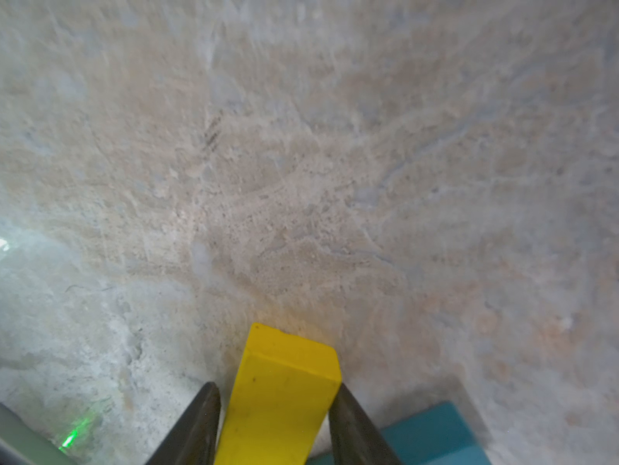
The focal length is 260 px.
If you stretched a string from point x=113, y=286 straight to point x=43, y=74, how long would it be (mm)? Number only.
58
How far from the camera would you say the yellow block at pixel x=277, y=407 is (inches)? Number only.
3.0
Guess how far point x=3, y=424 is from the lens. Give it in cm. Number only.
8.6
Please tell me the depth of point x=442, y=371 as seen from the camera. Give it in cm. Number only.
8.9
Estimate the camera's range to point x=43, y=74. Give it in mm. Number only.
61
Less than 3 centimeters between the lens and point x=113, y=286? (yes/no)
no
